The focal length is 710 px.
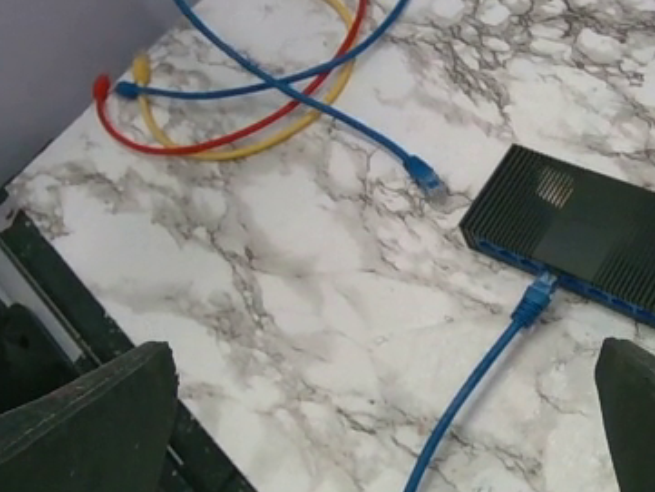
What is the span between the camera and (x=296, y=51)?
2.002 feet

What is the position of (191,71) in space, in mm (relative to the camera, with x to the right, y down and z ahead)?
(-119, -155, 656)

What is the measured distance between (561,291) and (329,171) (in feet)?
0.656

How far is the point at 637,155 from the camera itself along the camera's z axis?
0.421m

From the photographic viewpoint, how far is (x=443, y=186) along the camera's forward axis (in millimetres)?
473

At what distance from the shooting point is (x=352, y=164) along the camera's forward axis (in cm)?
51.8

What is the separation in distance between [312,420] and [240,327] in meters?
0.091

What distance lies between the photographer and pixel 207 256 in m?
0.533

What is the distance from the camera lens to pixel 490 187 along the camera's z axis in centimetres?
42.3

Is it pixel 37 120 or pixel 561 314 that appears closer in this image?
pixel 561 314

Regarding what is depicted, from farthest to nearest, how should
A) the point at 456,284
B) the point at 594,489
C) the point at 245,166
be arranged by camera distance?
1. the point at 245,166
2. the point at 456,284
3. the point at 594,489

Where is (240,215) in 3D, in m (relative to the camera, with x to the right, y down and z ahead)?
(-0.063, -0.023, 0.540)

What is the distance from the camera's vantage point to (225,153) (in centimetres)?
57.4

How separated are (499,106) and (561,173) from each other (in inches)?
3.90

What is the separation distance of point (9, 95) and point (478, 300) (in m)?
0.502

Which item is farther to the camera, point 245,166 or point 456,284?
point 245,166

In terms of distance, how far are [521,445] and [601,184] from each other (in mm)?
153

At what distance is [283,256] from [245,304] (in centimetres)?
4.1

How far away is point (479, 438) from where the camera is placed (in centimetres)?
37.7

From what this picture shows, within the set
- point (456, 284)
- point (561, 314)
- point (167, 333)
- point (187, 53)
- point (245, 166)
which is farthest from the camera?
point (187, 53)

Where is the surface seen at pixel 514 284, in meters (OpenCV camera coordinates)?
(0.111, 0.023, 0.414)

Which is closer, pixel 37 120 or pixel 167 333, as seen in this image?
pixel 167 333

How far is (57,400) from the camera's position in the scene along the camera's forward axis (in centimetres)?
11.4
